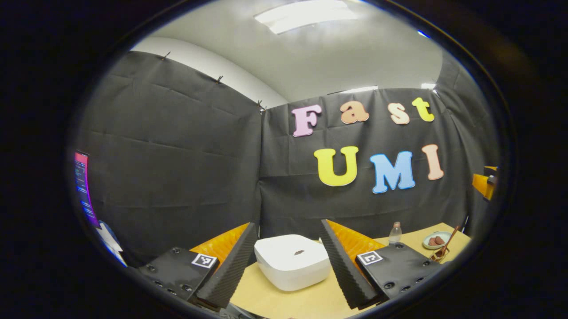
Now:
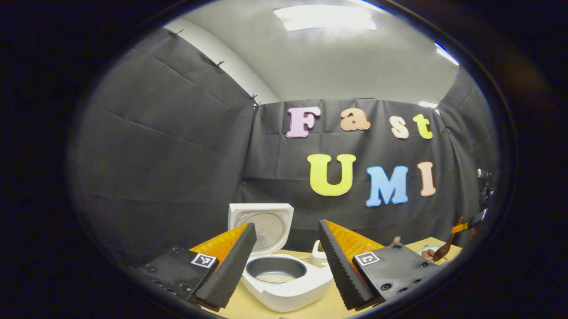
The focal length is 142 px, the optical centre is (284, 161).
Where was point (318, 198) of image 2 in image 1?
[328, 189]
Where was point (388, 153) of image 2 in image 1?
[390, 141]
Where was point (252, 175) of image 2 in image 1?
[268, 174]
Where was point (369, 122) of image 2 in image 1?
[368, 112]
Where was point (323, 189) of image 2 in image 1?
[331, 180]
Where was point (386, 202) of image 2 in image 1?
[392, 188]
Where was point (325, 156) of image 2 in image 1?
[330, 150]
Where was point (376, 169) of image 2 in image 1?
[378, 157]
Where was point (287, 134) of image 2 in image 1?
[294, 134]
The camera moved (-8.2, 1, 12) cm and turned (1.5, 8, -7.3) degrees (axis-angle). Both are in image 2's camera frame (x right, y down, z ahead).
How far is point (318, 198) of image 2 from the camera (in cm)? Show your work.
Same point in image 1: (328, 189)
Lens distortion: too large to triangulate
Depth: about 93.5 cm
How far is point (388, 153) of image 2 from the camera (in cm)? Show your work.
Same point in image 1: (390, 141)
Lens distortion: too large to triangulate
Depth: about 87.4 cm
